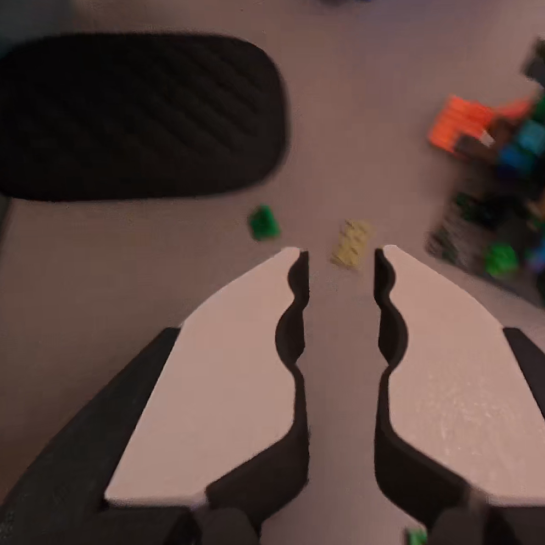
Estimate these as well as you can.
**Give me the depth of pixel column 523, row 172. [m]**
0.258 metres

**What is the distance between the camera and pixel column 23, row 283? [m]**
0.262 metres

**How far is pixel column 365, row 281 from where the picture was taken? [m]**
0.253 metres

